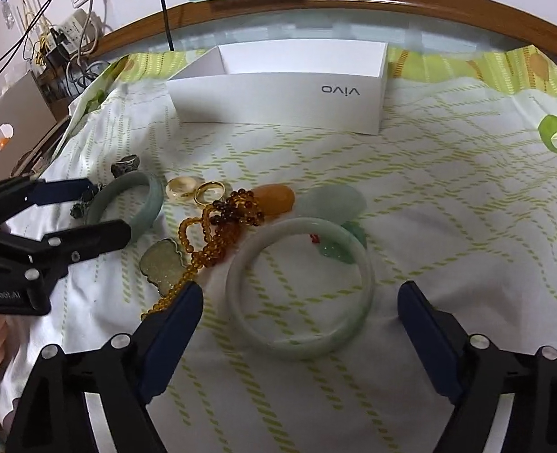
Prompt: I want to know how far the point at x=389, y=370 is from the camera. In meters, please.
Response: About 0.096 m.

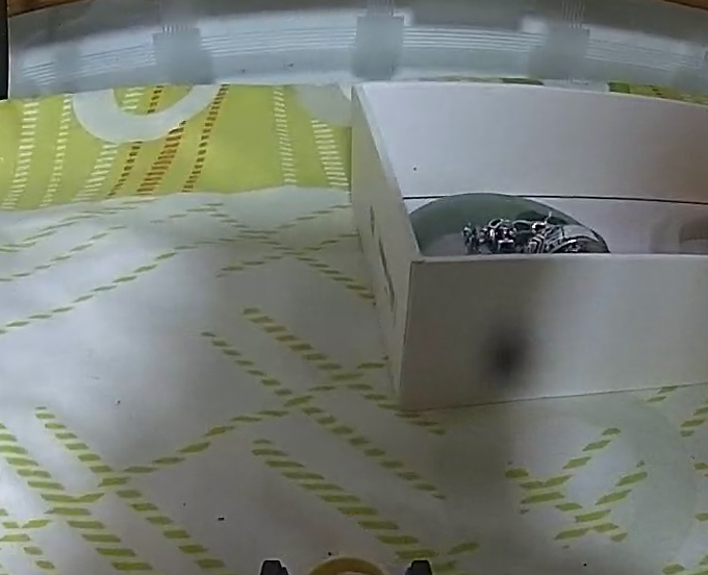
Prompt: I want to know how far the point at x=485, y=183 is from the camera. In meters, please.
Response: About 0.222 m.

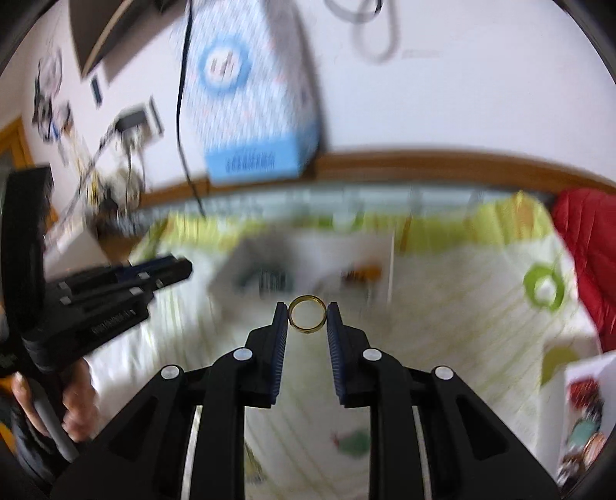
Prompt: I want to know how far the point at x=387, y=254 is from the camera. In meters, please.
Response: About 0.241 m.

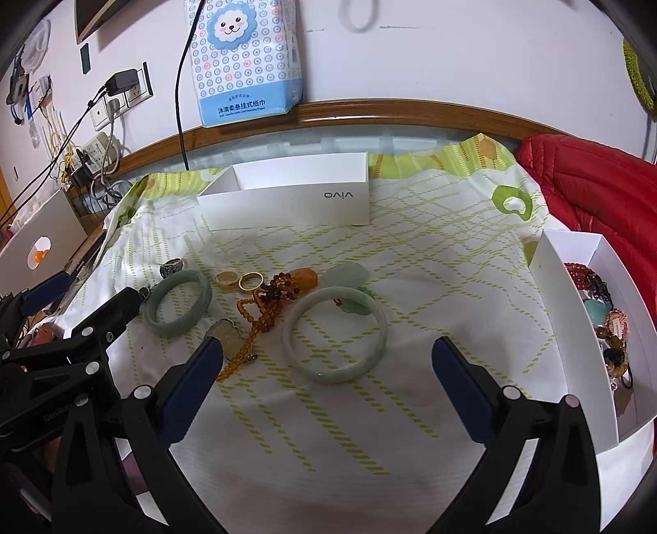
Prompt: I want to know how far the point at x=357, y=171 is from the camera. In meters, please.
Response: About 0.297 m.

